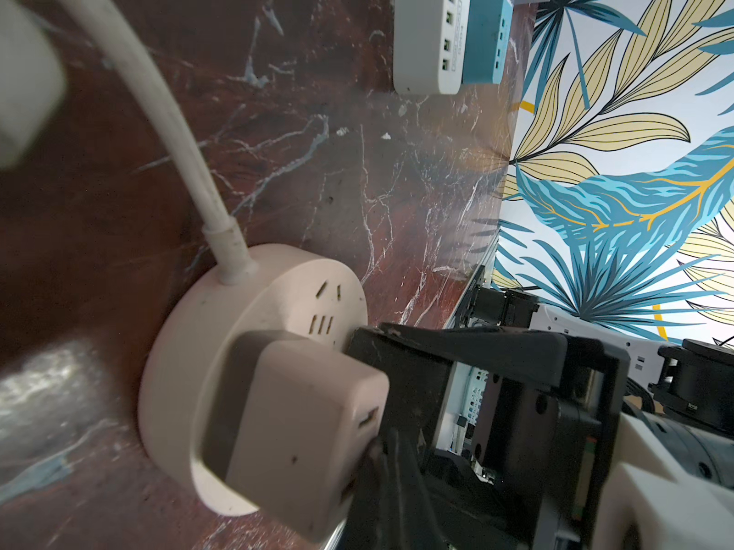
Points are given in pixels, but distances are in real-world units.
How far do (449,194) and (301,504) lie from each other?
34.0 centimetres

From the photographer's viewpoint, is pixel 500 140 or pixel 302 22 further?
pixel 500 140

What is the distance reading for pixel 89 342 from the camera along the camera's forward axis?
0.301 feet

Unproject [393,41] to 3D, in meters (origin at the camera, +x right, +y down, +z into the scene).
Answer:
(0.017, -0.133, 0.186)

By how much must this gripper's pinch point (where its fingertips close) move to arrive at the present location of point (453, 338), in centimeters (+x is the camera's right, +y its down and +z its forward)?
(3.3, -2.4, 4.0)

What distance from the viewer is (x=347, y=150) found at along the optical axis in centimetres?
17.2

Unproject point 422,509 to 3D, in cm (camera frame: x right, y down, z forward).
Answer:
(1.2, 4.7, 6.5)

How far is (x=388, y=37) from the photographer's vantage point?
18.1 centimetres

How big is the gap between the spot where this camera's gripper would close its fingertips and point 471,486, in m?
0.080

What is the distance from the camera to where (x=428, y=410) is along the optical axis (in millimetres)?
134

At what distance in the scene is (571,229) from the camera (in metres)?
0.767

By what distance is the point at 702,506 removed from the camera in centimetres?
6.1

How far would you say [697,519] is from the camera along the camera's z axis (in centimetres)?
5.7

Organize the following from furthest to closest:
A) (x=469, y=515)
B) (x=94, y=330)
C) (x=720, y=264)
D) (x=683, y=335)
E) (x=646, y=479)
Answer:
(x=683, y=335) → (x=720, y=264) → (x=469, y=515) → (x=94, y=330) → (x=646, y=479)

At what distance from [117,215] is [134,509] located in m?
0.098

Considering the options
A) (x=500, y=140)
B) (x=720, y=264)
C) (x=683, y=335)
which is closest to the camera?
(x=500, y=140)

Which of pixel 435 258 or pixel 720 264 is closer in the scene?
pixel 435 258

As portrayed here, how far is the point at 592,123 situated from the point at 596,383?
0.765 m

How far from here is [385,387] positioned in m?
0.093

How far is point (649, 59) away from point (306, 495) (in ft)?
2.887

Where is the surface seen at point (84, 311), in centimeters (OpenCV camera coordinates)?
(-7.7, 0.9, 8.9)

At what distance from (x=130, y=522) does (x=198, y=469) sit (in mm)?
45

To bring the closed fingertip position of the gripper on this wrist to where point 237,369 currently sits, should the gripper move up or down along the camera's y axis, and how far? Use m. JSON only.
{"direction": "up", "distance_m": 0.024}

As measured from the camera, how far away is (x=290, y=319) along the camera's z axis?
11.8cm

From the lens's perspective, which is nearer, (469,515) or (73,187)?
(73,187)

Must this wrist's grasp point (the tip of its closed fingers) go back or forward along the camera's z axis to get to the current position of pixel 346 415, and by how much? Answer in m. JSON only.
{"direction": "back", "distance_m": 0.017}

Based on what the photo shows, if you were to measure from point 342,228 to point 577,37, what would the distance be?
2.517 ft
